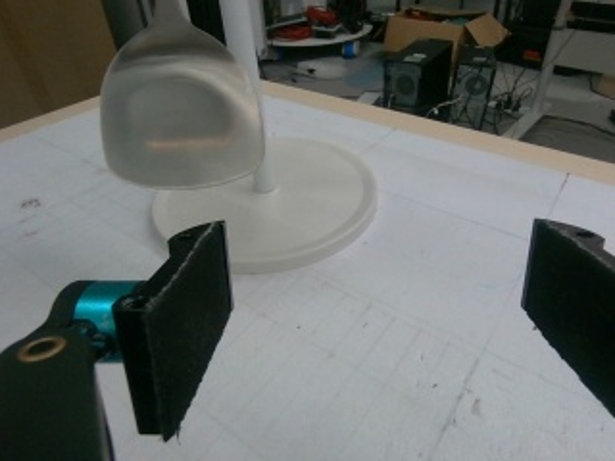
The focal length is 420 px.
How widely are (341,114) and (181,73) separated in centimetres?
36.9

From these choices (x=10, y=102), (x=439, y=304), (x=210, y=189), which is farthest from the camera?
(x=10, y=102)

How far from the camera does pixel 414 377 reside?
24.5 cm

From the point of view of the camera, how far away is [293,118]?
0.555 meters

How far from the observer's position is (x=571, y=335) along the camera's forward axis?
0.082 meters

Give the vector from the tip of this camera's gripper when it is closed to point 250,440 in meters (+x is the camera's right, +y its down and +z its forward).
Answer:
(-0.046, 0.106, 0.112)

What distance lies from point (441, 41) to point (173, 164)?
203.1cm

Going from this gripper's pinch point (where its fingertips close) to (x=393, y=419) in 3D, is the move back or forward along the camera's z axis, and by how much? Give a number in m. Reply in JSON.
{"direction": "forward", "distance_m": 0.115}

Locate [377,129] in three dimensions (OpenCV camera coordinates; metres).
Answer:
(0.087, -0.125, 0.512)

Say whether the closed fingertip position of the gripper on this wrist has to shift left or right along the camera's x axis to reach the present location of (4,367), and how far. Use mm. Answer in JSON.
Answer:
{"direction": "left", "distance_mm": 57}

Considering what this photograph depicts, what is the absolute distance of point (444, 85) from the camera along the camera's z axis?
1897 mm

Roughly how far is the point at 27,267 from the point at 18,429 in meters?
0.356

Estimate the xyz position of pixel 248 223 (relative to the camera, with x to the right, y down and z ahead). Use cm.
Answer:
(-4.9, -0.6, 35.9)

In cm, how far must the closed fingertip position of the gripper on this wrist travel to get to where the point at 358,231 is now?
23.8

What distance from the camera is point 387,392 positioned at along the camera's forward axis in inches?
9.42

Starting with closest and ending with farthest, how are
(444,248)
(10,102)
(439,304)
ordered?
(439,304), (444,248), (10,102)

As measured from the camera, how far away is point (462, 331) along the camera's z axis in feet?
0.881

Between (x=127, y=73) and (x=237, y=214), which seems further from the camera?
(x=237, y=214)

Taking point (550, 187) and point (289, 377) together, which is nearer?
point (289, 377)

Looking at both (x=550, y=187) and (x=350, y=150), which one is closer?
(x=550, y=187)

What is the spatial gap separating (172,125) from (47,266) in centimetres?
20.7

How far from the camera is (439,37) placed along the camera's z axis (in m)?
2.488

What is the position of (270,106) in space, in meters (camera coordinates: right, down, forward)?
(-0.052, -0.174, 0.591)

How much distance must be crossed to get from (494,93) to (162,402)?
2.469 m

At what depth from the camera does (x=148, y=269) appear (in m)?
0.337

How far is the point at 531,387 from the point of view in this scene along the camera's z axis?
23.4cm

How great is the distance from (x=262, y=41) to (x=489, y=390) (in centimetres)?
279.7
